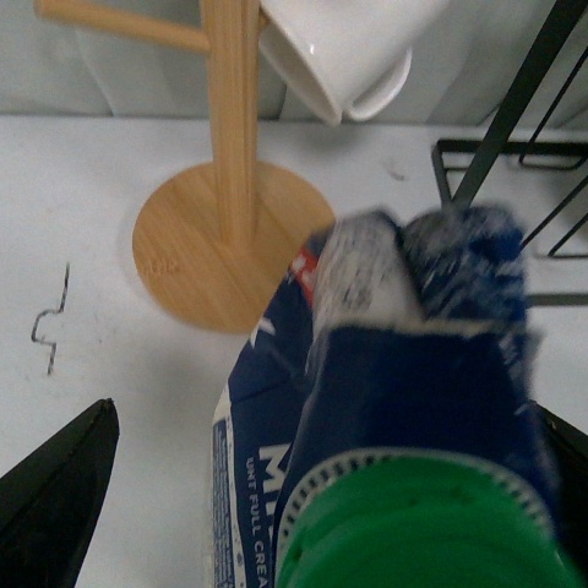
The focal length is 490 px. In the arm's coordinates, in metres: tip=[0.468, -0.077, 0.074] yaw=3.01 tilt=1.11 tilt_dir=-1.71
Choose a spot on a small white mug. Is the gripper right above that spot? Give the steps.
Small white mug: pixel (341, 52)
Spot straight below the gripper: (306, 404)
Error right in the picture ≈ 0.019 m
Error up in the picture ≈ 0.141 m
Picture right, in the arm's axes = (cos(yaw), sin(yaw)) = (cos(3.01), sin(3.01)) = (-0.991, 0.131)
Picture up, in the arm's axes = (-sin(yaw), cos(yaw)) = (-0.131, -0.991)
Move = error right * picture right + error up * picture up = 0.019 * (-0.991, 0.131) + 0.141 * (-0.131, -0.991) = (-0.037, -0.137) m
New position = tip + move = (0.468, -0.077) + (-0.037, -0.137) = (0.431, -0.214) m
Length of the move = sqrt((-0.037)^2 + (-0.137)^2) = 0.142 m
Lined up (within 0.02 m)? 0.142 >= 0.02, so no
